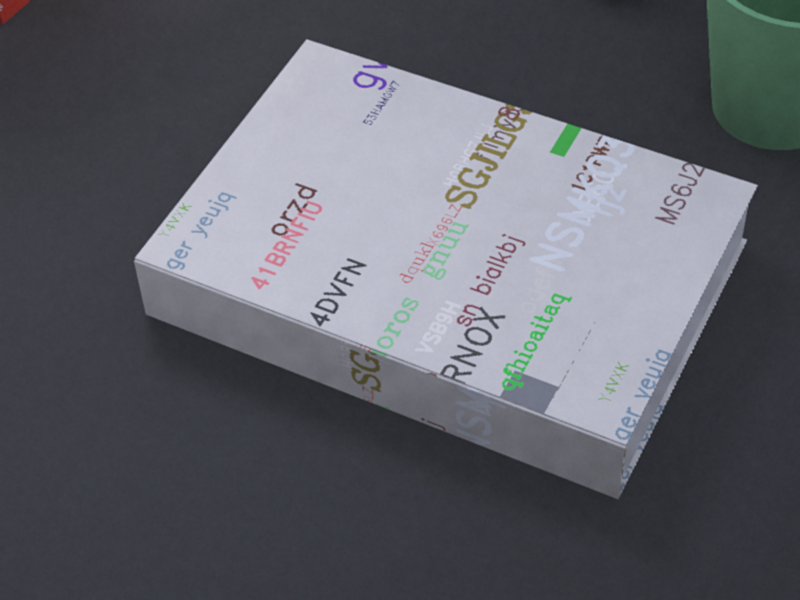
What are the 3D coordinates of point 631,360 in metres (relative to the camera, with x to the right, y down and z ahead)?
(0.087, 0.023, 0.652)

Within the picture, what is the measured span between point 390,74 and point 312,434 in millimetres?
174

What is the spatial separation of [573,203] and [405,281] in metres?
0.079

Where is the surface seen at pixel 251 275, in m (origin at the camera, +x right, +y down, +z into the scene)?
(-0.059, -0.010, 0.685)

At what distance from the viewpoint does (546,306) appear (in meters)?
0.670

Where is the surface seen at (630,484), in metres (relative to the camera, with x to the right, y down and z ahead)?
(0.088, 0.070, 0.658)

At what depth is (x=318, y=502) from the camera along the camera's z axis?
25.86 inches

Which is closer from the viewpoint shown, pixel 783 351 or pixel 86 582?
pixel 86 582

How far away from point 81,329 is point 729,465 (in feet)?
0.879

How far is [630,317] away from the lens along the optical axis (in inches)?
26.20

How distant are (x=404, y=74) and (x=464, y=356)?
0.158m

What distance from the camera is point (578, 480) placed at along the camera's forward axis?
2.156 ft

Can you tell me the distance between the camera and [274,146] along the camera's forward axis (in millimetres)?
730

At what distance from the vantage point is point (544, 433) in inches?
25.40

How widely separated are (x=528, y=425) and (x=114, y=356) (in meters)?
0.176

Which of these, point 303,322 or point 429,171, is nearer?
point 303,322

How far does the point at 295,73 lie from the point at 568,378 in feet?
0.663

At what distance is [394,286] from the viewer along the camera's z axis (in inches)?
26.73

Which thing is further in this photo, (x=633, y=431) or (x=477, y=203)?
(x=477, y=203)

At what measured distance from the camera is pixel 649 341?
0.658 meters

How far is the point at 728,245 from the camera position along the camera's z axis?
705 mm
